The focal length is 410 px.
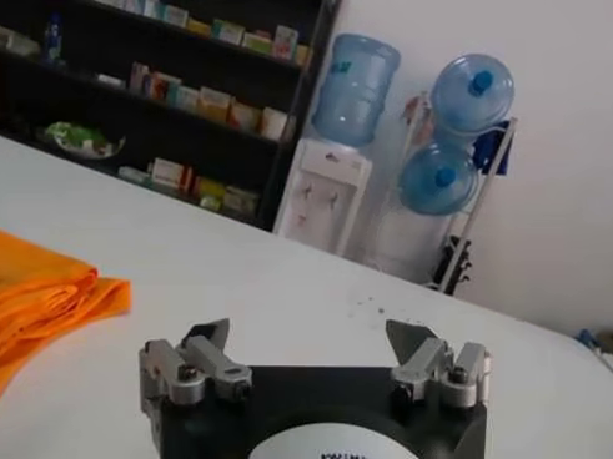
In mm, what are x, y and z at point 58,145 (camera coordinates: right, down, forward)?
(-1150, -389, 1836)

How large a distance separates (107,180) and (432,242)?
5.285 feet

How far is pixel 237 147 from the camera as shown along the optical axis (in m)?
1.94

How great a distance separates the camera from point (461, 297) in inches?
80.68

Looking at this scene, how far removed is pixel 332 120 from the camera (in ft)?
5.32

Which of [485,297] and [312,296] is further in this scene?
[485,297]

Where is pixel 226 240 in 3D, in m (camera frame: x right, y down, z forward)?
(-0.120, 0.016, 0.606)

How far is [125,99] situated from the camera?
6.461 feet

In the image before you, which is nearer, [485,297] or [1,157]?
[1,157]

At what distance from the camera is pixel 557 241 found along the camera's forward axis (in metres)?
1.92

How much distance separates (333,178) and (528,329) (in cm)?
103.1

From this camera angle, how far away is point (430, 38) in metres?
1.77

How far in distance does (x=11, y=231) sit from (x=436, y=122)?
4.719 ft

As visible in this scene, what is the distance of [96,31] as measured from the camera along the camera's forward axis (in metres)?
1.93

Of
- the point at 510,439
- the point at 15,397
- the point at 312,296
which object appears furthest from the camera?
the point at 312,296

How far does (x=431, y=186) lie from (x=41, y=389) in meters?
1.40

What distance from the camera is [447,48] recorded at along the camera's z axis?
5.795 feet

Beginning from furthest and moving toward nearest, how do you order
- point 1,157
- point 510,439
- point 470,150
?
1. point 470,150
2. point 1,157
3. point 510,439

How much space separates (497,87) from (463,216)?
678 mm

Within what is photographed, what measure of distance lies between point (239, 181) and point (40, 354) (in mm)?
1735

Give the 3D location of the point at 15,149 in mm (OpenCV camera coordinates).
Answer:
(-521, -144, 705)

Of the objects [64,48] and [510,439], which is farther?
[64,48]

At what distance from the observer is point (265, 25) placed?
1.80 m
